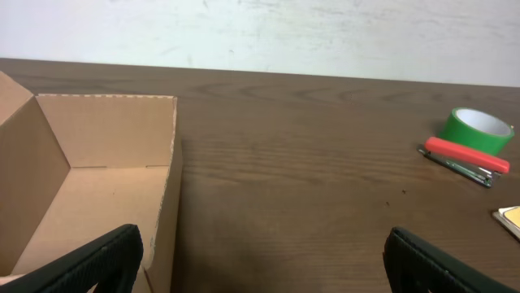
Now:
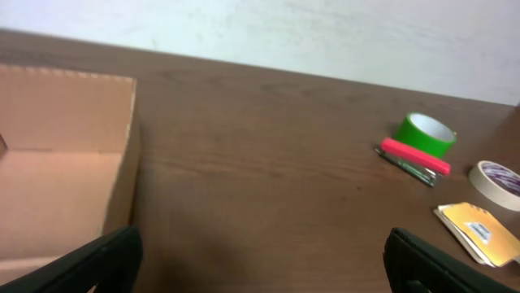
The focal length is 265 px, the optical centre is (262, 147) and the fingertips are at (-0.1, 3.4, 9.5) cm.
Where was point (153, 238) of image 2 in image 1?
[198, 246]
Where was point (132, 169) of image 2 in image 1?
[177, 181]
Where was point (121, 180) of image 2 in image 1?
[168, 193]
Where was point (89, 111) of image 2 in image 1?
[137, 130]
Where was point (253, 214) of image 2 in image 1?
[292, 221]
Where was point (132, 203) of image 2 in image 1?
[178, 215]
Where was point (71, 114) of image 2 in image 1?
[121, 133]
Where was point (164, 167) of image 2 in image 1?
[205, 178]
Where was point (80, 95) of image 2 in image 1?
[128, 116]
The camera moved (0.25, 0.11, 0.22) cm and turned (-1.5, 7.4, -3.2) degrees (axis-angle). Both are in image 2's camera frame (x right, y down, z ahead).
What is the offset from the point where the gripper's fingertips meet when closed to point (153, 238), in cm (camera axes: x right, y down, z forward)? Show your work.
Same point in image 1: (198, 246)
Lens distortion: small
Corrected for the turn = (198, 246) rotated by (1.5, -7.4, 3.2) degrees = (156, 237)
Disparity in x = 156 - 153 = 3 px, too small to triangulate
Estimated depth: about 24.7 cm
Right of the camera = (x - centre x) * depth / focal length = (153 - 262) * 24.7 / 265 = -10.2 cm
Down from the camera = (y - centre y) * depth / focal length = (238 - 147) * 24.7 / 265 = 8.5 cm
Offset = (right, down, depth) - fingertips = (-10.2, 8.5, 24.7) - (-0.1, 3.4, 9.5) = (-10.1, 5.1, 15.2) cm
Between the fingers? no
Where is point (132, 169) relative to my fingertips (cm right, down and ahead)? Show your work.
Same point in image 1: (177, 181)
Lens distortion: small
Corrected for the turn = (177, 181) rotated by (1.5, -7.4, 3.2) degrees = (136, 170)
Disparity in x = 136 - 132 = 4 px, too small to triangulate
Estimated depth: about 25.8 cm
Right of the camera = (x - centre x) * depth / focal length = (132 - 262) * 25.8 / 265 = -12.7 cm
Down from the camera = (y - centre y) * depth / focal length = (169 - 147) * 25.8 / 265 = 2.1 cm
Offset = (right, down, depth) - fingertips = (-12.7, 2.1, 25.8) - (-0.1, 3.4, 9.5) = (-12.6, -1.3, 16.3) cm
Between the fingers? no
